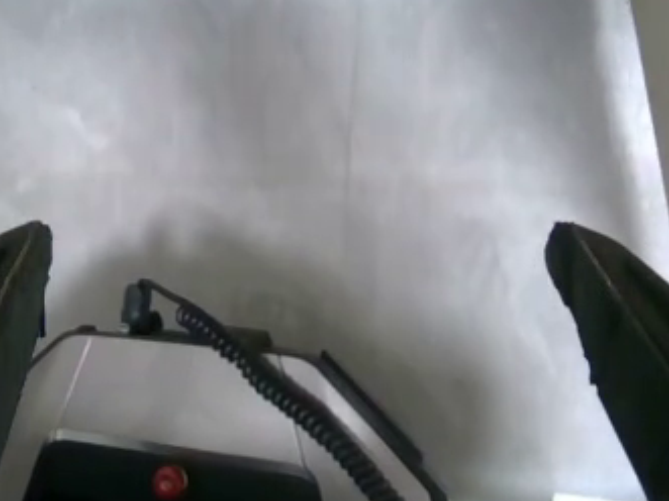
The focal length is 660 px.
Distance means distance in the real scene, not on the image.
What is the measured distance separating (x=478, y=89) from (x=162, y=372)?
48.9 cm

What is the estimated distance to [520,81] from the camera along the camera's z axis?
0.787 meters

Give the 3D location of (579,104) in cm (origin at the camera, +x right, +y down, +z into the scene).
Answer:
(26.7, -16.3, 77.4)

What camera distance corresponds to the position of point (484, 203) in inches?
30.78

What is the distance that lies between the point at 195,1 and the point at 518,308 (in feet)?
1.846

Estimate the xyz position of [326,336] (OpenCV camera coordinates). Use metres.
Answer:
(-0.013, 0.102, 0.796)

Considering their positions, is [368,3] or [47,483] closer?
[47,483]

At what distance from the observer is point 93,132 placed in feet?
2.880

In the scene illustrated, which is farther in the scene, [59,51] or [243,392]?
[59,51]

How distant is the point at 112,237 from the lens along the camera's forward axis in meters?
0.859

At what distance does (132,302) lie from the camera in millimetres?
610

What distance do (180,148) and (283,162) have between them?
14.2cm

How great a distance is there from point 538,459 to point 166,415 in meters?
0.420

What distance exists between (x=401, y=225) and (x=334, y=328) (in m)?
0.145

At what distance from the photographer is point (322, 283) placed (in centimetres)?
80.3

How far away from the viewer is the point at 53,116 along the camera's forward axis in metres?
0.890

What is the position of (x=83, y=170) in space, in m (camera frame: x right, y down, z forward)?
(-0.346, -0.110, 0.876)

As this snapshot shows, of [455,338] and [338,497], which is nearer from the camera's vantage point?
[338,497]

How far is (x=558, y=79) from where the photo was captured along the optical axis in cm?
78.0

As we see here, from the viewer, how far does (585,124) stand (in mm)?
771

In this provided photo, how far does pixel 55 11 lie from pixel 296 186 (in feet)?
1.446
